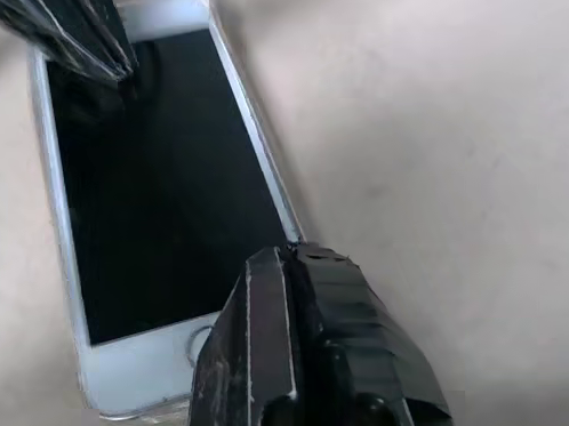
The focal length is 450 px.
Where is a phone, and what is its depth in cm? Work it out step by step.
Pixel: (166, 189)
Opposite edges: (54, 218), (280, 179)
Size in the image = √((280 - 54)² + (218 - 179)²) = 229 px
Real size ≈ 6.1 cm
Depth = focal length × real size / size in the image = 450 × 6.1 / 229 = 12.0 cm
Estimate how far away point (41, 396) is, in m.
0.11
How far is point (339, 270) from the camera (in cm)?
7.8
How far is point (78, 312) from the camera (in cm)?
10.9
